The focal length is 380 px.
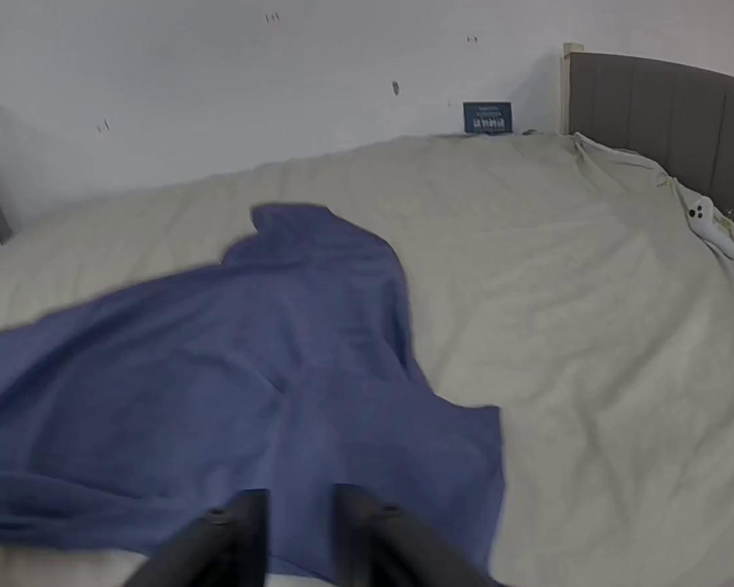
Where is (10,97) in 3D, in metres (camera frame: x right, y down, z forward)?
(-1.263, -0.791, 0.838)

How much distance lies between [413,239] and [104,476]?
18.43 inches

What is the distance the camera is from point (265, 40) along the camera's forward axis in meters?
0.97

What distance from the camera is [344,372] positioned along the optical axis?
1.028ft

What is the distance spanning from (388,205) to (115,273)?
0.48 m

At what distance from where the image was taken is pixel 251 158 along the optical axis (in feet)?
3.81

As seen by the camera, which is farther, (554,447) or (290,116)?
(290,116)

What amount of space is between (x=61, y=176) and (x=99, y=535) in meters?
1.43

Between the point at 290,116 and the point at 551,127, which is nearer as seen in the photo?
the point at 290,116

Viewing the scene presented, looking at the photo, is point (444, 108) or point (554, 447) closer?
point (554, 447)

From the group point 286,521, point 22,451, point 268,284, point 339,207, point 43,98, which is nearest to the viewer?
point 286,521

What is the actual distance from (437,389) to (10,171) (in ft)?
5.56

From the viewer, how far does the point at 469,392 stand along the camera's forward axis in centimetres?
30.6

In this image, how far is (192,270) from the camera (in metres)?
0.49

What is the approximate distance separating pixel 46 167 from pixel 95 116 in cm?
30.5

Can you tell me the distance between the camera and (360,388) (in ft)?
0.98

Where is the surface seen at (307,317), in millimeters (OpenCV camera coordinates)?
(-61, 25, 382)

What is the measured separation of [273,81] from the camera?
3.426ft

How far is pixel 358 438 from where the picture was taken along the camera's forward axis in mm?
256

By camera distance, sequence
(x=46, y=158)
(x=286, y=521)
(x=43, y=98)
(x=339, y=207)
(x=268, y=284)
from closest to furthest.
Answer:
(x=286, y=521)
(x=268, y=284)
(x=339, y=207)
(x=43, y=98)
(x=46, y=158)

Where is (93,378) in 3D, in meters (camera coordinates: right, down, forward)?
(-0.287, 0.087, 0.319)

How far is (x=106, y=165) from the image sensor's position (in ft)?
3.52

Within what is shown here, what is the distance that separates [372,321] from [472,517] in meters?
0.21
